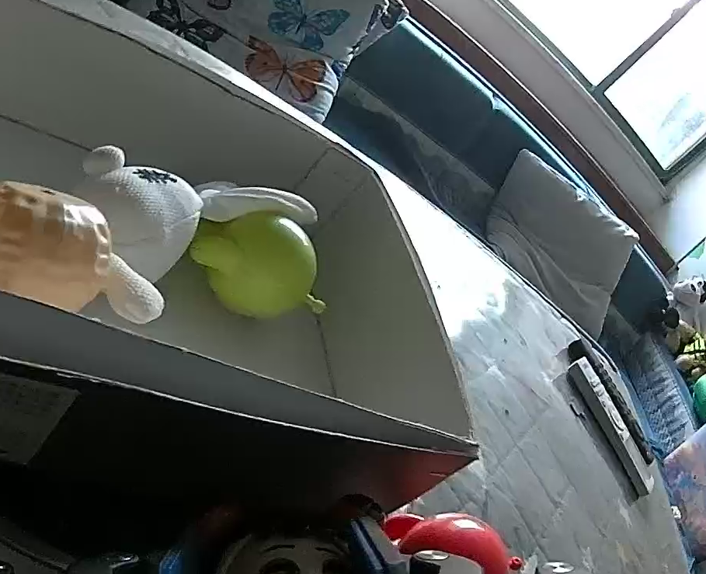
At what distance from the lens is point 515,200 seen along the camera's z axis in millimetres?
1964

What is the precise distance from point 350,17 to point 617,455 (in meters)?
1.34

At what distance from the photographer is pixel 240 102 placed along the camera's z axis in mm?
287

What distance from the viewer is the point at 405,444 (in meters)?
0.18

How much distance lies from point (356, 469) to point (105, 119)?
0.700ft

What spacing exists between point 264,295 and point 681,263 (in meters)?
2.83

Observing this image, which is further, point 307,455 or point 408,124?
point 408,124

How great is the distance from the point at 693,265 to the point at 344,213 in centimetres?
270.2

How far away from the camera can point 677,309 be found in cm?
231.9

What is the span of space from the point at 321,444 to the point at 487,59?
7.472ft

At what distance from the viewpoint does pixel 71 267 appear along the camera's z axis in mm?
141

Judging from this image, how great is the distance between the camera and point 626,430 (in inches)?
22.01

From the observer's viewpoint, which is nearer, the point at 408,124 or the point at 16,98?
the point at 16,98

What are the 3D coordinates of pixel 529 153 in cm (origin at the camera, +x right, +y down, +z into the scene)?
(61.8, -48.0, 192.7)

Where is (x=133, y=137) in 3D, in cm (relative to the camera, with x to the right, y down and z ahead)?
(-11.1, -8.2, 28.1)

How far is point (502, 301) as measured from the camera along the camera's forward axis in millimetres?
562

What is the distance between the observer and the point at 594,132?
261.4 cm

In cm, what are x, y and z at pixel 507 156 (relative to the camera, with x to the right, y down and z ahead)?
(54.8, -47.2, 196.6)

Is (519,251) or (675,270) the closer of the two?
(519,251)

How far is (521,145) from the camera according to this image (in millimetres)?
1960

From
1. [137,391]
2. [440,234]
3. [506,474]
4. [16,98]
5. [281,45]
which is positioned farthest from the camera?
[281,45]

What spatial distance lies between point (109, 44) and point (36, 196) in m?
0.15

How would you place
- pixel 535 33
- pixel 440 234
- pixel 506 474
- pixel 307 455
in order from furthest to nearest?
pixel 535 33 → pixel 440 234 → pixel 506 474 → pixel 307 455
